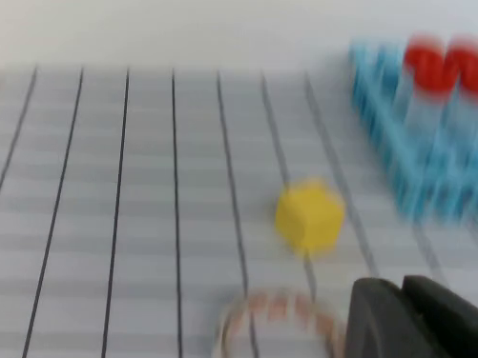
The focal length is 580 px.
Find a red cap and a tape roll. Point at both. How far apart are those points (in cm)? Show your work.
Red cap: at (434, 81), depth ≈ 45.5 cm
Tape roll: at (281, 305), depth ≈ 41.9 cm
Offset across the image ≈ 20.8 cm
Depth offset = 45.5 − 41.9 = 3.6 cm
Distance = √(offset across the image² + depth offset²) = √(20.8² + 3.6²) = 21.1 cm
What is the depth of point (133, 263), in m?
0.453
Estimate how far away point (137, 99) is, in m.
0.646
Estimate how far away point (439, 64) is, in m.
0.461
